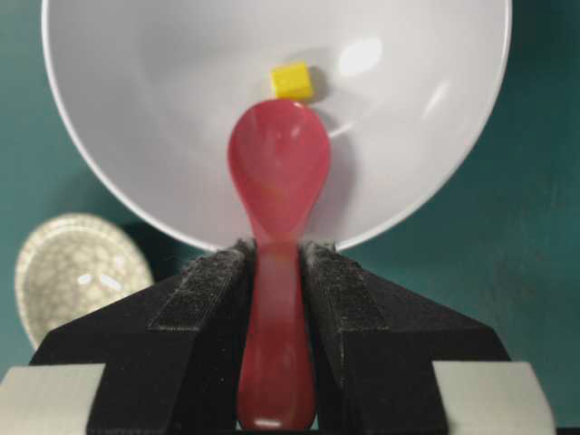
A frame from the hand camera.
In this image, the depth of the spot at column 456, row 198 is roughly ten inches.
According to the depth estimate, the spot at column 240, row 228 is eight inches from the camera.
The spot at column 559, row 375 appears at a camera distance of eleven inches.
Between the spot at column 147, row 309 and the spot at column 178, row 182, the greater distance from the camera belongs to the spot at column 178, row 182.
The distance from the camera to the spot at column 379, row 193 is eight inches.
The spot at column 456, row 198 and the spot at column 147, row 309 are seven inches apart.
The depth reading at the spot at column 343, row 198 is eight inches.
